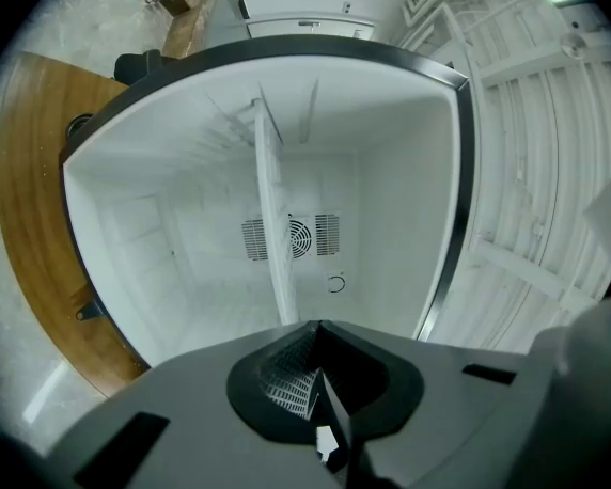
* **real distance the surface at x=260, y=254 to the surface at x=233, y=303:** 15.5 cm
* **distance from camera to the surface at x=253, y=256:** 34.0 cm
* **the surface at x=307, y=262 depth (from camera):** 34.5 cm
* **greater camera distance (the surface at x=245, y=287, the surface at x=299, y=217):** the surface at x=245, y=287
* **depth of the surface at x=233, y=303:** 37.5 cm
